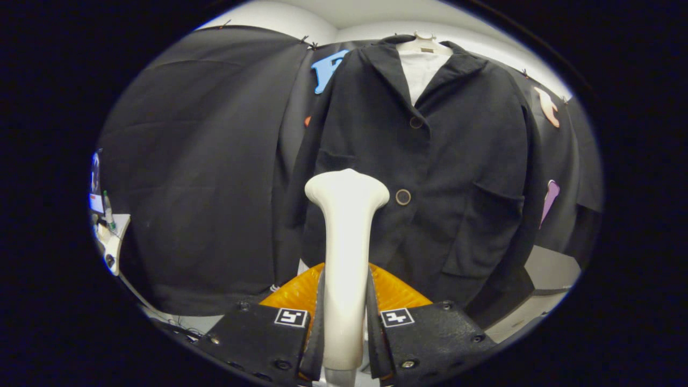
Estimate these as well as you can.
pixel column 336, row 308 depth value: 3 inches
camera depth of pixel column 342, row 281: 4 inches
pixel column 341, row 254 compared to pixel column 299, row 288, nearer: pixel column 299, row 288
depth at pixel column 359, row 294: 4 inches
